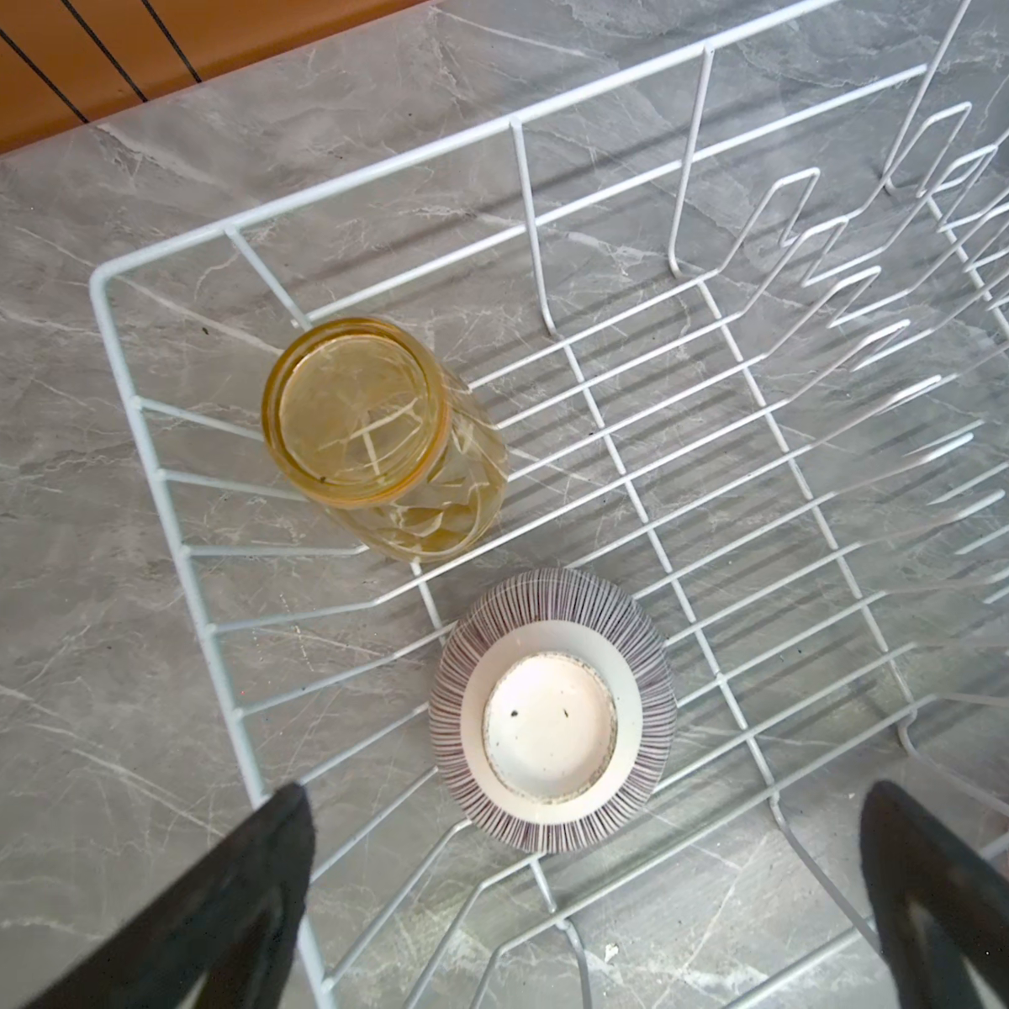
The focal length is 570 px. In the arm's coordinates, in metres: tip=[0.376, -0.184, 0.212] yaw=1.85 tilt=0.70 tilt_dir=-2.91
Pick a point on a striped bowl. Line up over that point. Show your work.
Striped bowl: pixel (553, 707)
Spot straight below the gripper: (572, 722)
Error right in the image ≈ -0.007 m
Error up in the image ≈ 0.005 m
Image right, in the arm's axes = (cos(yaw), sin(yaw)) = (cos(1.85), sin(1.85)) = (-0.276, 0.961)
Image up, in the arm's axes = (-sin(yaw), cos(yaw)) = (-0.961, -0.276)
Move = error right * image right + error up * image up = -0.007 * (-0.276, 0.961) + 0.005 * (-0.961, -0.276) = (-0.003, -0.008) m
New position = tip + move = (0.376, -0.184) + (-0.003, -0.008) = (0.373, -0.192) m
Distance to move = sqrt((-0.003)^2 + (-0.008)^2) = 0.009 m
Lined up before the move (within 0.02 m)? 0.009 < 0.02, so yes
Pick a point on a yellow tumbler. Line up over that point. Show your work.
Yellow tumbler: pixel (379, 438)
Spot straight below the gripper: (572, 722)
Error right in the image ≈ -0.066 m
Error up in the image ≈ 0.091 m
Image right, in the arm's axes = (cos(yaw), sin(yaw)) = (cos(1.85), sin(1.85)) = (-0.276, 0.961)
Image up, in the arm's axes = (-sin(yaw), cos(yaw)) = (-0.961, -0.276)
Move = error right * image right + error up * image up = -0.066 * (-0.276, 0.961) + 0.091 * (-0.961, -0.276) = (-0.069, -0.089) m
New position = tip + move = (0.376, -0.184) + (-0.069, -0.089) = (0.307, -0.273) m
Distance to move = sqrt((-0.069)^2 + (-0.089)^2) = 0.113 m
Lined up before the move (within 0.02 m)? 0.113 >= 0.02, so no
